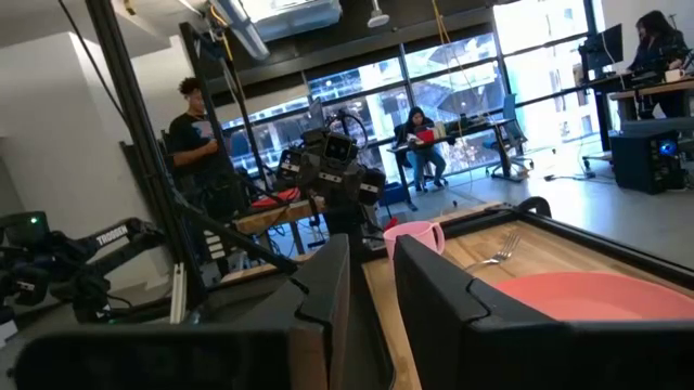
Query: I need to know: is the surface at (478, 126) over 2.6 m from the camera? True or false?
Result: true
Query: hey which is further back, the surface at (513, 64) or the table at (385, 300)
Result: the surface at (513, 64)
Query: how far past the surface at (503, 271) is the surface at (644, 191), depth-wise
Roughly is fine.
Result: 2.3 m
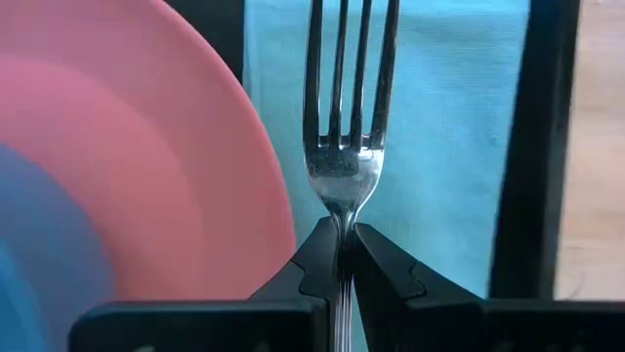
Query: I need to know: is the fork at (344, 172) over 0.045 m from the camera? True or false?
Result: true
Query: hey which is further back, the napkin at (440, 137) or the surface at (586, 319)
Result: the napkin at (440, 137)
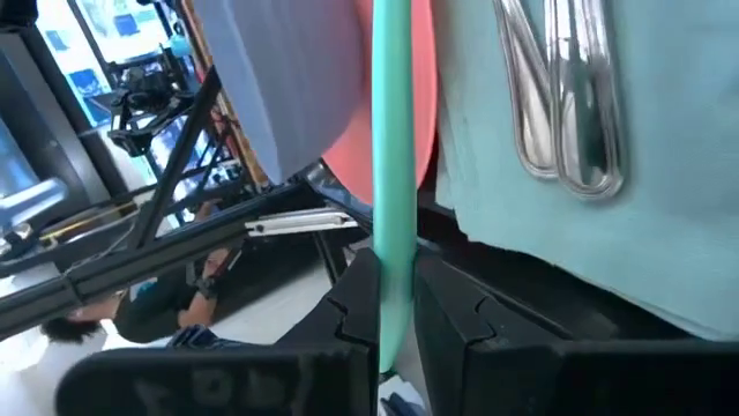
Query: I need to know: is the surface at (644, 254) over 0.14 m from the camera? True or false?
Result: false
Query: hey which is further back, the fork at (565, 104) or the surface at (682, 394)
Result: the fork at (565, 104)
